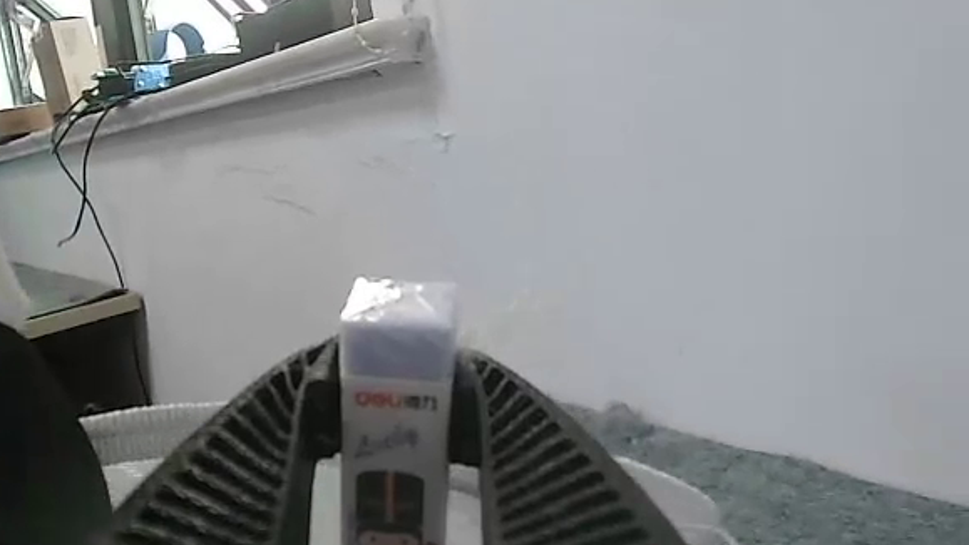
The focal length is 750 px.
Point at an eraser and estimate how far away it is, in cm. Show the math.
Position in the image: (395, 478)
Edges: (342, 444), (447, 444)
Span in pixels = 447 - 342 = 105 px
True span ~ 1.6 cm
Distance = focal length * true span / span in pixels = 750 * 1.6 / 105 = 11.4 cm
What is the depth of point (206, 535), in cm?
8.3
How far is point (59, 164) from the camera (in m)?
1.13
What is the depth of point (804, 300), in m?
0.36
